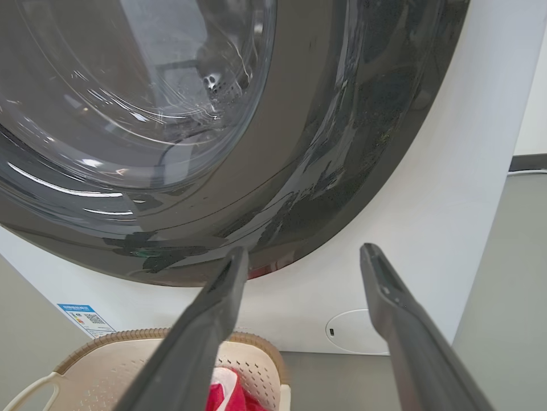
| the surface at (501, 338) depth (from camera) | 380 mm |
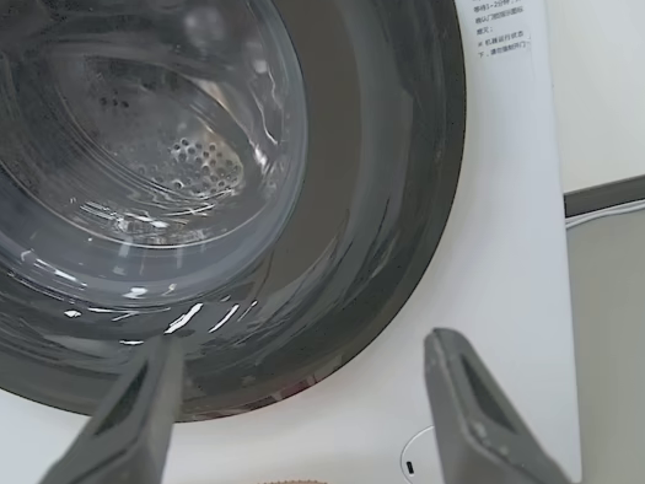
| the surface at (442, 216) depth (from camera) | 416 mm |
